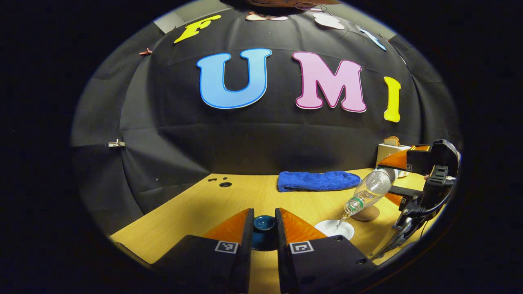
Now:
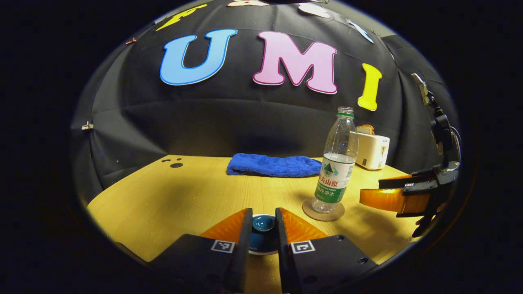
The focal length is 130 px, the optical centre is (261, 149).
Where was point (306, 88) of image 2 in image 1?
[341, 109]
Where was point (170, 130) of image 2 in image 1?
[216, 150]
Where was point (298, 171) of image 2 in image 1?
[340, 184]
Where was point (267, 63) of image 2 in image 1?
[306, 87]
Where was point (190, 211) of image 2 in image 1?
hidden
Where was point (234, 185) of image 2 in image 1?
[288, 201]
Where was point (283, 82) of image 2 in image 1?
[322, 105]
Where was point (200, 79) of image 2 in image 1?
[246, 103]
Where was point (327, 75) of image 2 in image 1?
[357, 94]
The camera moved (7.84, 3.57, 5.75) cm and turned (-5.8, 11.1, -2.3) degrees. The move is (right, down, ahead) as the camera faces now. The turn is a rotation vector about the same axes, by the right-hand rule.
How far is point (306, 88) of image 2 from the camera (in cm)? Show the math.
Match in image 1: (341, 109)
Lens distortion: too large to triangulate
Depth ≈ 41.3 cm
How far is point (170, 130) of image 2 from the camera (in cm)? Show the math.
Match in image 1: (216, 150)
Lens distortion: too large to triangulate
Depth ≈ 44.8 cm
